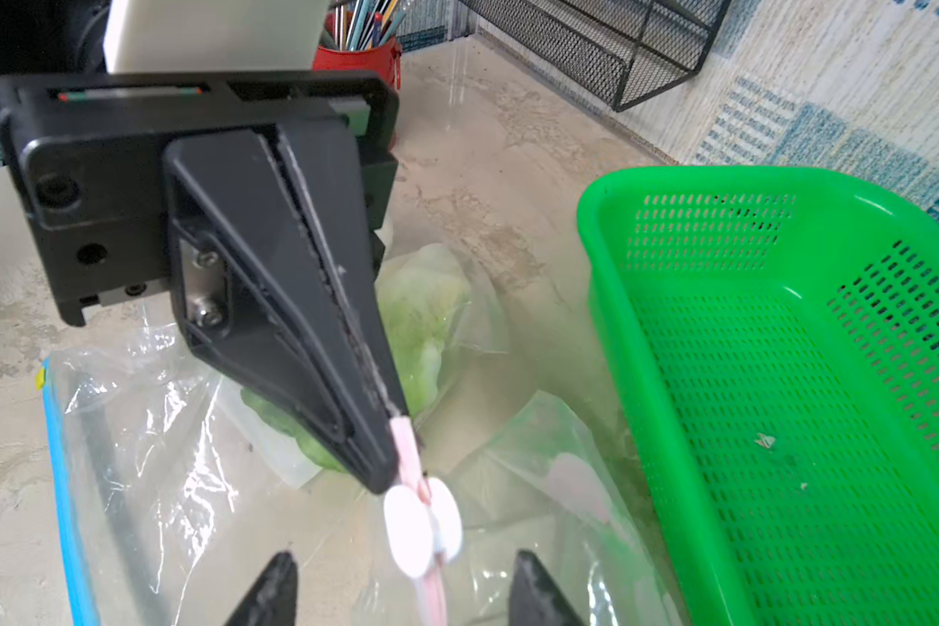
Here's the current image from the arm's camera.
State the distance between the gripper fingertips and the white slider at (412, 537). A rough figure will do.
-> 0.01 m
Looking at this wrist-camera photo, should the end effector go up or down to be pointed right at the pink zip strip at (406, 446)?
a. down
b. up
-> b.
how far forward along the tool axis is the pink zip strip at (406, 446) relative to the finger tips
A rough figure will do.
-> 0.02 m
